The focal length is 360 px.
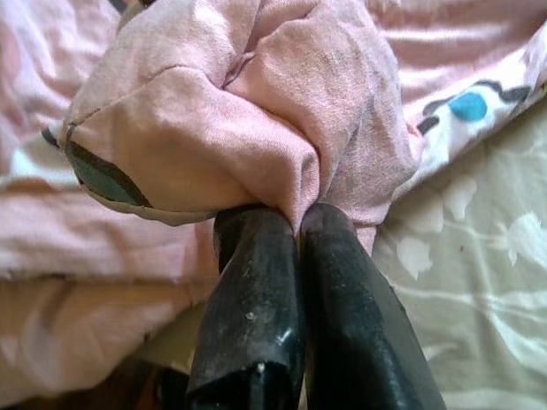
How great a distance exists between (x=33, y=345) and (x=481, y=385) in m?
0.318

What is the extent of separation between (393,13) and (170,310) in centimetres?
27.5

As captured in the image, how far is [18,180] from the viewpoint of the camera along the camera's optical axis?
7.35 inches

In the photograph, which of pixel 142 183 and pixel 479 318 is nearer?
pixel 142 183

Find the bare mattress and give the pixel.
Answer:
(488,293)

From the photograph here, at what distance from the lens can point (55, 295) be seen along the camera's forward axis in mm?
219

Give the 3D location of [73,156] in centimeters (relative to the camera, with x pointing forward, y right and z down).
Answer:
(9.2, -5.3, -1.3)

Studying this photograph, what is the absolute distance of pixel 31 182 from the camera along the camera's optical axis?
18.7cm

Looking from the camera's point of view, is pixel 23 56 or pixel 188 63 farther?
pixel 23 56

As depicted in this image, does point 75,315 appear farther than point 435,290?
No

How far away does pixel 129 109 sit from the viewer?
0.084 metres

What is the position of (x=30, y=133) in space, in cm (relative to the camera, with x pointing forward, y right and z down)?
(24.0, -16.7, -4.9)

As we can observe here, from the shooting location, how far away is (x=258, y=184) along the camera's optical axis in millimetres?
84

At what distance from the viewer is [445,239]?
0.932ft

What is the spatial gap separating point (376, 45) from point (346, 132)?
0.096 ft

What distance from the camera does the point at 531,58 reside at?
267mm

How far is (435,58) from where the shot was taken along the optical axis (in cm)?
25.7

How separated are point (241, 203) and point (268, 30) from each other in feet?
0.171
